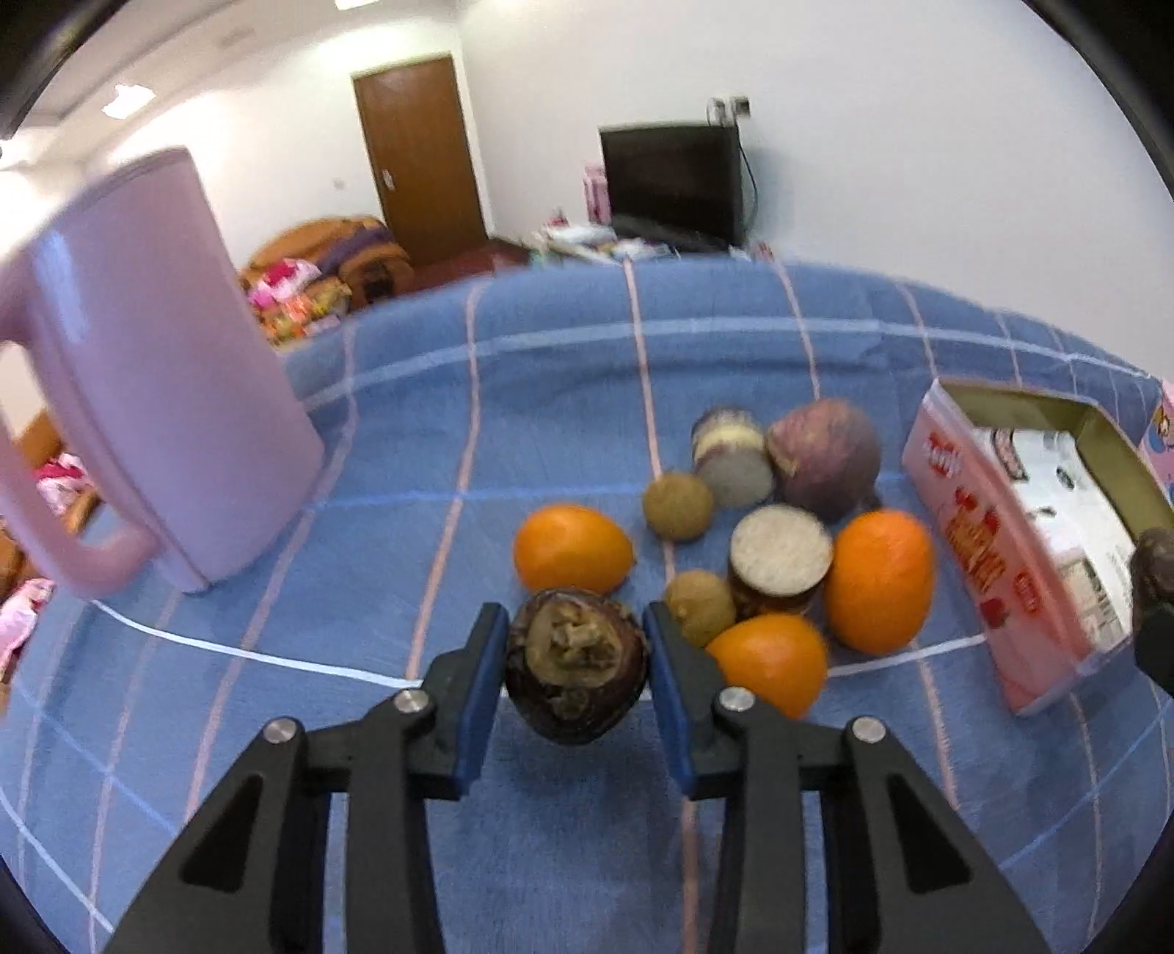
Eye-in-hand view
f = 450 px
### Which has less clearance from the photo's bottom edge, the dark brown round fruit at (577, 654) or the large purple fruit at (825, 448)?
the dark brown round fruit

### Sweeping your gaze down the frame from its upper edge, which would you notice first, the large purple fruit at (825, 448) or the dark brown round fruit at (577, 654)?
the large purple fruit

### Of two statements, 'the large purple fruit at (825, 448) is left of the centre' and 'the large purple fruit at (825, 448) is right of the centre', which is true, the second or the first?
the second

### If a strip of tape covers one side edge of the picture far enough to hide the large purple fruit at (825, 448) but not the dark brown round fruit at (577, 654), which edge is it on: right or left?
right

